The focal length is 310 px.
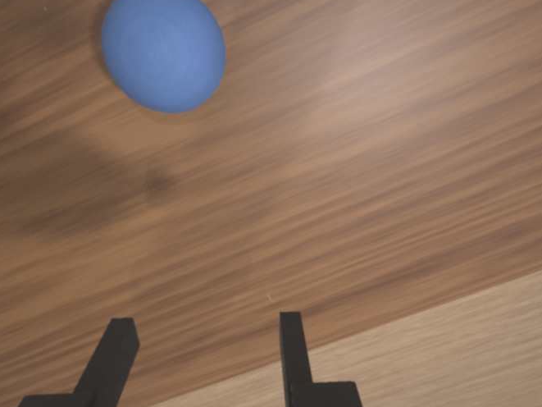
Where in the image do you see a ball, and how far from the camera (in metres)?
[163,47], 0.148 metres

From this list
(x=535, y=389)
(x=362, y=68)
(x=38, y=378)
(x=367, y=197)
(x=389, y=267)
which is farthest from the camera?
(x=535, y=389)

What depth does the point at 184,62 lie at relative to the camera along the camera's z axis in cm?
15.5

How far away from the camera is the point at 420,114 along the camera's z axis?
0.240 metres

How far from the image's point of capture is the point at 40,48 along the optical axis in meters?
0.200

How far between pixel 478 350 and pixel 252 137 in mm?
1748

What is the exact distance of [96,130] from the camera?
0.226 metres

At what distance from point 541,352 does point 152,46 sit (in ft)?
6.824

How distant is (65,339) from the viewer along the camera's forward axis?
313 mm

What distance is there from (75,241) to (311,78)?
0.234 meters

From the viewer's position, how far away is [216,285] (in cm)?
29.8

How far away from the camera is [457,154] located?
0.846 ft

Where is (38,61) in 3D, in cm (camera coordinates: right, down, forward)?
(-15.3, -9.3, 20.4)

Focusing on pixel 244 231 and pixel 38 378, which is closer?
pixel 244 231

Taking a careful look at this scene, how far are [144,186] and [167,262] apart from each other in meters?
0.075

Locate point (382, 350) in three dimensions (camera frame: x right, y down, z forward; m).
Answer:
(0.503, 0.665, 1.433)

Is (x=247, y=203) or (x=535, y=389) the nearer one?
(x=247, y=203)

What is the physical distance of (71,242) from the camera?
26.5 centimetres
